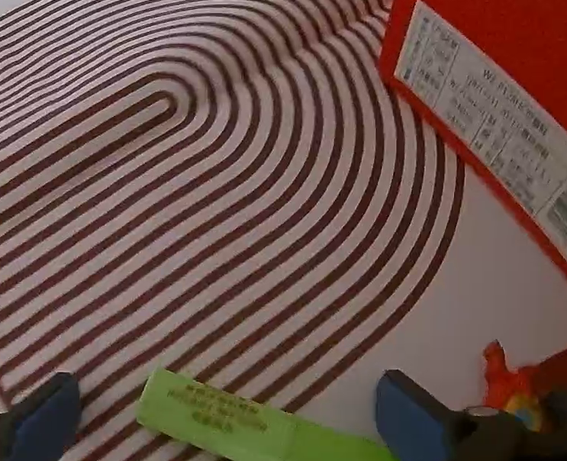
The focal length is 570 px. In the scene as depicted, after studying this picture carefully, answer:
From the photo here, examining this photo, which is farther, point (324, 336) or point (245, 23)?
point (245, 23)

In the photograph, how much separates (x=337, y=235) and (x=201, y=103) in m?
0.072

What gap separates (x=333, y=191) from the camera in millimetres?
198

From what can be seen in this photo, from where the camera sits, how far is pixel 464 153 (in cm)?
20.7

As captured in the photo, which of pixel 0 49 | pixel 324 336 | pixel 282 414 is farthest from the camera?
pixel 0 49

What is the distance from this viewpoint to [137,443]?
0.149 m

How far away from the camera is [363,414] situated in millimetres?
159

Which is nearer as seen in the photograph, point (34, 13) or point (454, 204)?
point (454, 204)

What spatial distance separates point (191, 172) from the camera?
0.637 ft

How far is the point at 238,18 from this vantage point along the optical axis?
22.5 centimetres

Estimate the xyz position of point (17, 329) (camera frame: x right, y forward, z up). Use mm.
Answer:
(-81, 161, -30)

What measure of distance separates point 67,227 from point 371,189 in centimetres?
10.5

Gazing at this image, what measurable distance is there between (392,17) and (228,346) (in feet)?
0.429

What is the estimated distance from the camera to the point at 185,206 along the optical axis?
0.615 feet

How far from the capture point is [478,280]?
18.5 cm

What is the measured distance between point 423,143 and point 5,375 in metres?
0.167

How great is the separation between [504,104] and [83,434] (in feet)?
0.545

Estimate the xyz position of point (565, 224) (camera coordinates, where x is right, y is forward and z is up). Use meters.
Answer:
(0.096, 0.177, 0.003)

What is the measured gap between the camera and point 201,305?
17.1cm

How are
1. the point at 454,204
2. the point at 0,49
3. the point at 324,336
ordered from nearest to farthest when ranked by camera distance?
1. the point at 324,336
2. the point at 454,204
3. the point at 0,49

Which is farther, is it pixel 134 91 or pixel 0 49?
pixel 0 49

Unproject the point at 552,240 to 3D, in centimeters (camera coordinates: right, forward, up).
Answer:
(9.5, 18.6, -0.3)

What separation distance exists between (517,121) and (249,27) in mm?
112
